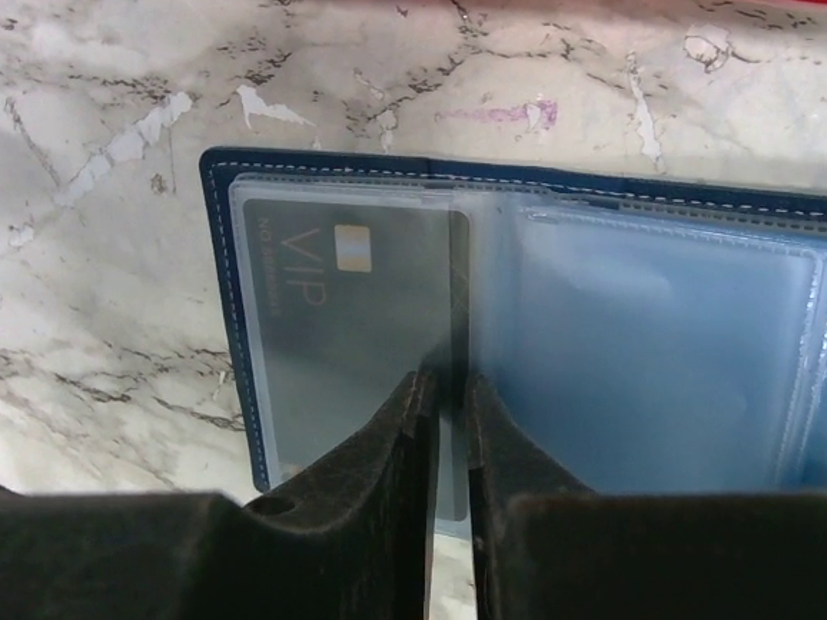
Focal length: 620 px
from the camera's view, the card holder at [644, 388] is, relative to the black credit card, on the right.
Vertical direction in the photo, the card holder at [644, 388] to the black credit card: up.
